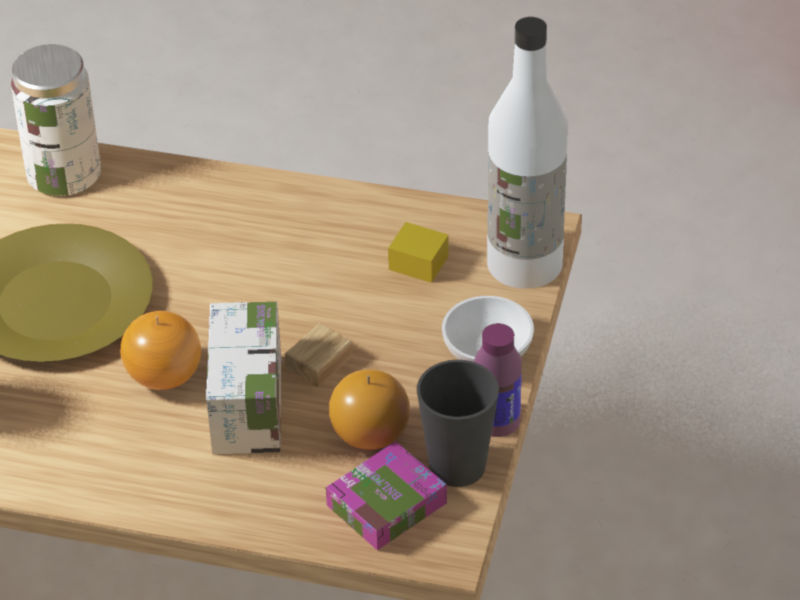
measured depth of point (471, 420): 215 centimetres
distance point (471, 420) to the plate at (68, 290): 49 centimetres
the block at (418, 252) range from camera: 241 centimetres
the box at (386, 495) to the bowl at (477, 316) dist: 26 centimetres
line length point (361, 249) to the block at (418, 252): 8 centimetres
the bowl at (477, 316) depth (from camera): 237 centimetres
camera depth of the plate at (68, 290): 242 centimetres
the box at (386, 495) vs point (635, 417) farther: point (635, 417)
